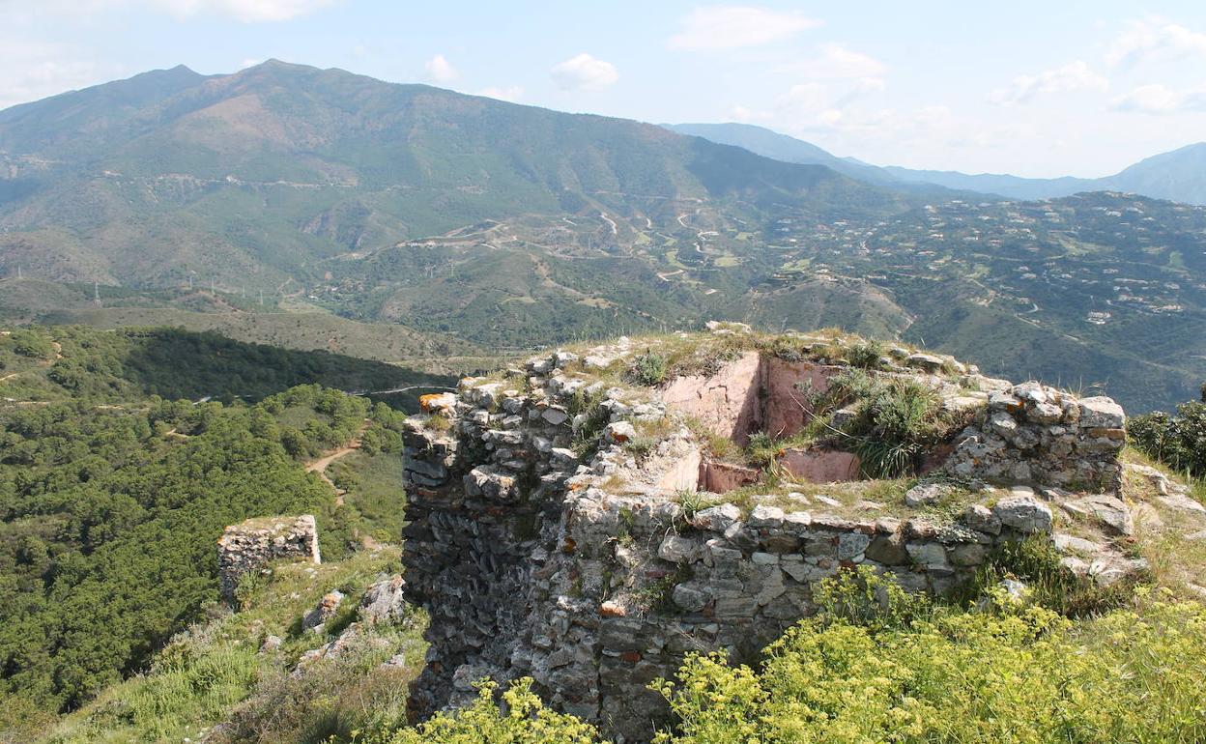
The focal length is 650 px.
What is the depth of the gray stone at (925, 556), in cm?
511.3
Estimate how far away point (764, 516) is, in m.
5.367
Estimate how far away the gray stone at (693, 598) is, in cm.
537.5
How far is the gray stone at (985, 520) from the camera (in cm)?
517.2
